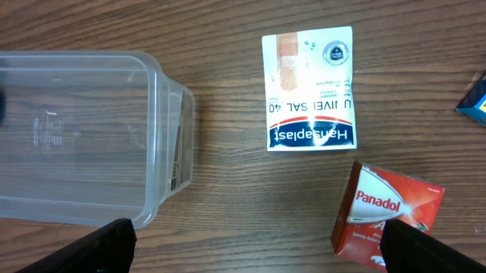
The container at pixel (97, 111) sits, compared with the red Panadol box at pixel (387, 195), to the left in the photo.
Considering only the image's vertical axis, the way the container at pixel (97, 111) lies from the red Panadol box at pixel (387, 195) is up.
